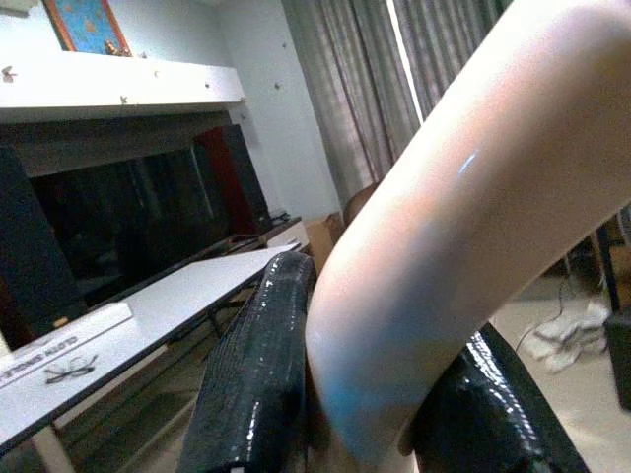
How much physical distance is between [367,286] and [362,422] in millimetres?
22

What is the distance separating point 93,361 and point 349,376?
110.1cm

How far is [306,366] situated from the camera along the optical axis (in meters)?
0.064

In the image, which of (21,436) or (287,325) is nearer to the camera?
(287,325)

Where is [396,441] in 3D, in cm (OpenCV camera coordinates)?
(1.3, 3.4, 6.5)

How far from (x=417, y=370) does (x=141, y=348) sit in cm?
102.5

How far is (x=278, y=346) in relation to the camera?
0.061 meters

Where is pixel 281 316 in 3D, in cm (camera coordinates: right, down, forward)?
(-0.6, 1.4, 6.7)

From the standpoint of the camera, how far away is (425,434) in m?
0.065

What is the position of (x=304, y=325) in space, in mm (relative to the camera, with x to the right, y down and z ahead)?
(-2, 16, 68)

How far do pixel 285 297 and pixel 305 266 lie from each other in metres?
0.015

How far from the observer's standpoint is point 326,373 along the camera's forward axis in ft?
0.202

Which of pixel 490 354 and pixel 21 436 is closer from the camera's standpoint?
pixel 490 354

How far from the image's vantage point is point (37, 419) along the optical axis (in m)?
0.783

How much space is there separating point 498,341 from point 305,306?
0.033m

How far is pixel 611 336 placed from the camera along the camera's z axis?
972mm

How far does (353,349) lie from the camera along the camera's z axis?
0.059 m

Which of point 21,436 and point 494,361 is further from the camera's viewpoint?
point 21,436

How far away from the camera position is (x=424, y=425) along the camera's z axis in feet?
0.216

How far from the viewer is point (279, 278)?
78mm
